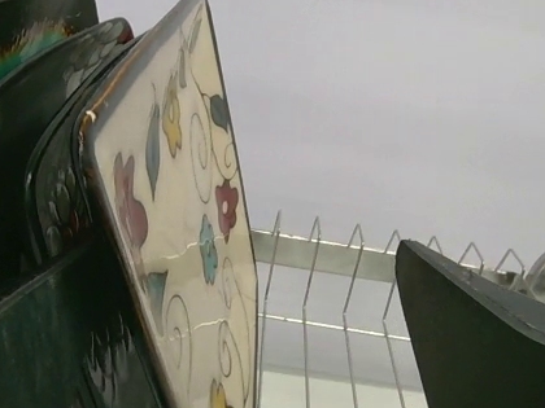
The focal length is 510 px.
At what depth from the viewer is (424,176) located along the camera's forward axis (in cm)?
59.6

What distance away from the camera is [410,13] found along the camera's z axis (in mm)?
509

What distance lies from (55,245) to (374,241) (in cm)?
53.8

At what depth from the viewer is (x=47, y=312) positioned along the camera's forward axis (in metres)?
0.111

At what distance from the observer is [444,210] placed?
617mm

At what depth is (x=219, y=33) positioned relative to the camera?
52.1 centimetres

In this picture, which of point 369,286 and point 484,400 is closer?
point 484,400

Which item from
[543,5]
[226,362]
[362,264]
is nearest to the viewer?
[226,362]

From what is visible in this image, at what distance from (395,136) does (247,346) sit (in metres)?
0.352

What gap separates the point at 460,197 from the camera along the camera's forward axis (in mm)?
607

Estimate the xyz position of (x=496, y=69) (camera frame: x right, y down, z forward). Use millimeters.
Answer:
(233, -140, 534)

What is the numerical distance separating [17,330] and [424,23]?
0.507 metres

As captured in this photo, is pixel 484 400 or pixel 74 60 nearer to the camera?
pixel 484 400

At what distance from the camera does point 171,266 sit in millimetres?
168

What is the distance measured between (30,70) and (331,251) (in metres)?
0.262

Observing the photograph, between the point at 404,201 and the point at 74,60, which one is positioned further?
the point at 404,201

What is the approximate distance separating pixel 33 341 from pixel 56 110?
12.8 centimetres

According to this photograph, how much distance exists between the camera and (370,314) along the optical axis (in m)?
0.701

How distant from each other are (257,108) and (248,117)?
0.015 meters

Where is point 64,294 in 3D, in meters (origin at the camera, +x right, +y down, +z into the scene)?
(-0.050, 0.022, 0.121)

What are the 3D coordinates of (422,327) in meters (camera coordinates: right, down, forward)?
(0.038, 0.031, 0.130)

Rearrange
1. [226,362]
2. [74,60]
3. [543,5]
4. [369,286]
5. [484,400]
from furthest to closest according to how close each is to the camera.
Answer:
[369,286], [543,5], [226,362], [74,60], [484,400]

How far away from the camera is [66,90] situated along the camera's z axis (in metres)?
0.214
